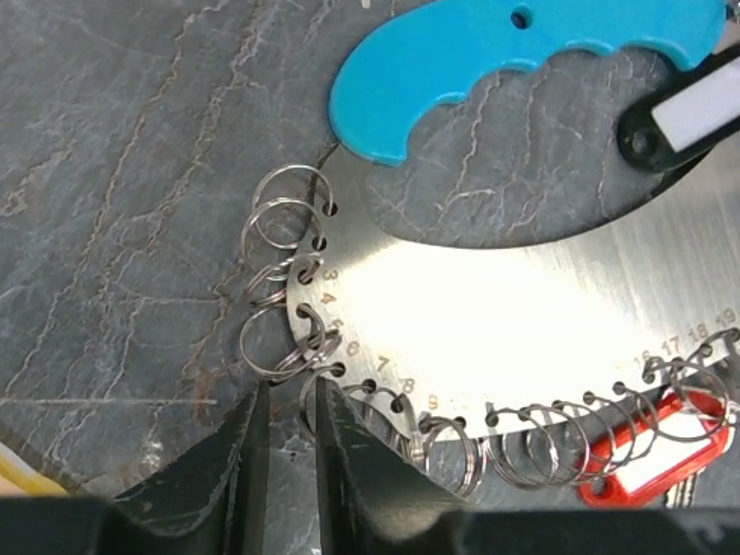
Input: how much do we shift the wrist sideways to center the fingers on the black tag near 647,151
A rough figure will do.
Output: 10 centimetres to the right to line up with the black tag near 647,151.
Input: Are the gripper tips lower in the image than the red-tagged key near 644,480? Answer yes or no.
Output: No.
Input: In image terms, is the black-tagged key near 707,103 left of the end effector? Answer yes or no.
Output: No
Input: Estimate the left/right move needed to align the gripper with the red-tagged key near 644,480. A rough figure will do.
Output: Something like 10 centimetres to the right.
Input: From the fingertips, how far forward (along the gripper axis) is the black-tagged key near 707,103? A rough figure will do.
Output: 8 centimetres along the approach axis.
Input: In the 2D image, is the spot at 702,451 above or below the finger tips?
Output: In the 2D image, the spot at 702,451 is below the finger tips.
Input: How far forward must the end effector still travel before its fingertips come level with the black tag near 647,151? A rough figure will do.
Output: Approximately 6 centimetres.
